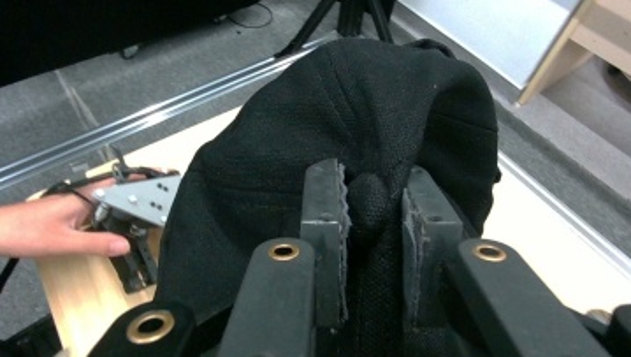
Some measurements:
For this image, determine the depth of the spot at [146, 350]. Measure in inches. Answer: That's 2.1 inches.
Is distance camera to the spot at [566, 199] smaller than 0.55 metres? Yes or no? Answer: no
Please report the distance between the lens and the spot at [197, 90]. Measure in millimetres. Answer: 1485 millimetres from the camera.
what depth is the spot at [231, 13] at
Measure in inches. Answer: About 69.9 inches.
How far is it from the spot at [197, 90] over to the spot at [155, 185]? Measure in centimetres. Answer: Just about 119.6 centimetres.
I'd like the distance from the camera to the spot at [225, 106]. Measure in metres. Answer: Roughly 1.461 metres from the viewpoint.
